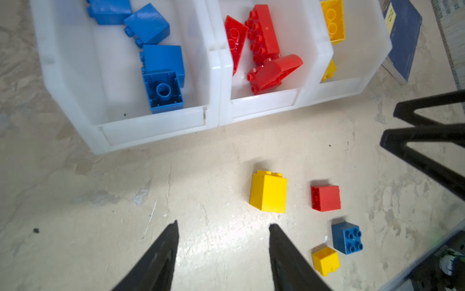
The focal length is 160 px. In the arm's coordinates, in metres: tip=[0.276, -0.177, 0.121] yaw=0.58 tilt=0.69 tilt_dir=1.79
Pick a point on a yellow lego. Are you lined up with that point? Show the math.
Yellow lego: at (268, 183)
Going straight down, the gripper lands at: (198, 202)
Gap right in the image ≈ 0.078 m
Gap up in the image ≈ 0.021 m
Image right, in the arm's axes = (cos(yaw), sin(yaw)) = (cos(0.58), sin(0.58)) = (0.836, 0.548)
Image up, in the arm's axes = (-sin(yaw), cos(yaw)) = (-0.548, 0.836)
Move = gap right × image right + gap up × image up = 0.078 × (0.836, 0.548) + 0.021 × (-0.548, 0.836) = (0.054, 0.060) m
New position = tip + move = (0.276, -0.177) + (0.054, 0.060) = (0.330, -0.117) m
Length of the move = √(0.054² + 0.060²) = 0.081 m
Lined up (within 0.02 m)? 0.081 ≥ 0.02, so no
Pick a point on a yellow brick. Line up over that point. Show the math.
Yellow brick: at (338, 33)
Going straight down, the gripper lands at: (198, 202)
Gap right in the image ≈ 0.174 m
Gap up in the image ≈ 0.203 m
Image right, in the arm's axes = (cos(yaw), sin(yaw)) = (cos(0.58), sin(0.58)) = (0.836, 0.548)
Image up, in the arm's axes = (-sin(yaw), cos(yaw)) = (-0.548, 0.836)
Move = gap right × image right + gap up × image up = 0.174 × (0.836, 0.548) + 0.203 × (-0.548, 0.836) = (0.034, 0.265) m
New position = tip + move = (0.276, -0.177) + (0.034, 0.265) = (0.310, 0.088) m
Length of the move = √(0.034² + 0.265²) = 0.267 m
Already lined up (within 0.02 m)? 0.267 ≥ 0.02, so no
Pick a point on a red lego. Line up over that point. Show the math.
Red lego: at (325, 194)
Going straight down, the gripper lands at: (198, 202)
Gap right in the image ≈ 0.180 m
Gap up in the image ≈ 0.003 m
Image right, in the arm's axes = (cos(yaw), sin(yaw)) = (cos(0.58), sin(0.58)) = (0.836, 0.548)
Image up, in the arm's axes = (-sin(yaw), cos(yaw)) = (-0.548, 0.836)
Move = gap right × image right + gap up × image up = 0.180 × (0.836, 0.548) + 0.003 × (-0.548, 0.836) = (0.149, 0.101) m
New position = tip + move = (0.276, -0.177) + (0.149, 0.101) = (0.425, -0.076) m
Length of the move = √(0.149² + 0.101²) = 0.180 m
Already lined up (within 0.02 m)? 0.180 ≥ 0.02, so no
